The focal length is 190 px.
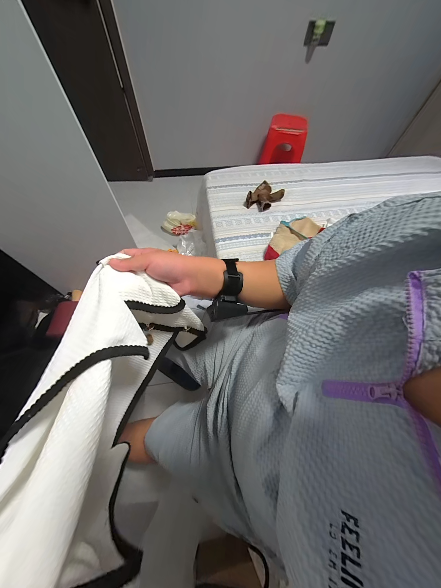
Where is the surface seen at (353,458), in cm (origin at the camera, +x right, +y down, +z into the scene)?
(11.1, 13.8, 15.8)

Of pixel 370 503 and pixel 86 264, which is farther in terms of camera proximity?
pixel 86 264

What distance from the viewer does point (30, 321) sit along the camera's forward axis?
949mm

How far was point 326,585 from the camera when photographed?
0.121m

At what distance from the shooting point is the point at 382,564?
12.2cm

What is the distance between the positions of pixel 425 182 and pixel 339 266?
5.167 ft

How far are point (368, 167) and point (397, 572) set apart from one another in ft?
5.554

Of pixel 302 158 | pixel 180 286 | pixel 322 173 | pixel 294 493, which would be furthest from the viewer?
pixel 302 158

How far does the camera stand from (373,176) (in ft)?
3.766

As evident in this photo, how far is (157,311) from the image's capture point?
28.6 centimetres

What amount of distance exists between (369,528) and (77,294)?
44.90 inches

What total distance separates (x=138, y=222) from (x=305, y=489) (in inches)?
62.87

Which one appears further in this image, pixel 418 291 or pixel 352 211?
pixel 352 211

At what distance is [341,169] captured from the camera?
3.839 feet

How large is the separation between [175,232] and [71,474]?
4.834 feet

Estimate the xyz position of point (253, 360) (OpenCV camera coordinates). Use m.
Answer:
(0.054, 0.108, 0.309)

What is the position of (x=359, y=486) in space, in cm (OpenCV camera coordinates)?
(10.8, 15.0, 14.8)

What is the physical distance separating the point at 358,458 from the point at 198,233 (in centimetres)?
119.4

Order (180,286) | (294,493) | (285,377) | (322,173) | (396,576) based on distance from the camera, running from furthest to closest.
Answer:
(322,173), (180,286), (285,377), (294,493), (396,576)

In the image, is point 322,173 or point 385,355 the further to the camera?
point 322,173

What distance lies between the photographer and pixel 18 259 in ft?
2.365

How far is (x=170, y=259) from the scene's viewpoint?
27.4cm

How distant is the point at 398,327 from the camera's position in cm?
16.3
